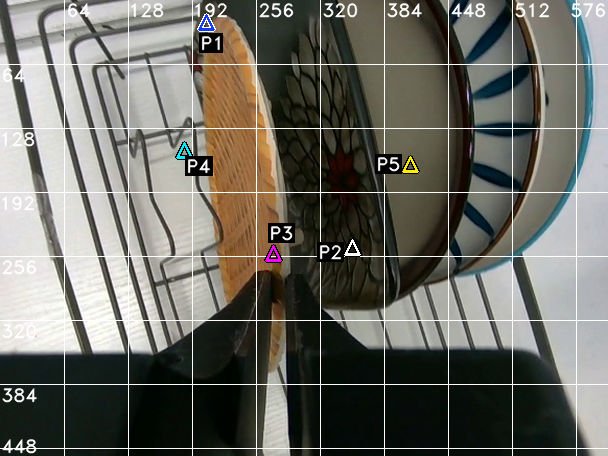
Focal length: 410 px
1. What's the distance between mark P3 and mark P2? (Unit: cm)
About 5.3 centimeters.
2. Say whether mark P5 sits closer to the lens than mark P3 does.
No.
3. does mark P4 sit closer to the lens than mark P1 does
No.
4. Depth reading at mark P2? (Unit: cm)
About 18.2 centimeters.
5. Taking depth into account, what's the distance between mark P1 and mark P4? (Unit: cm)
About 10.4 centimeters.
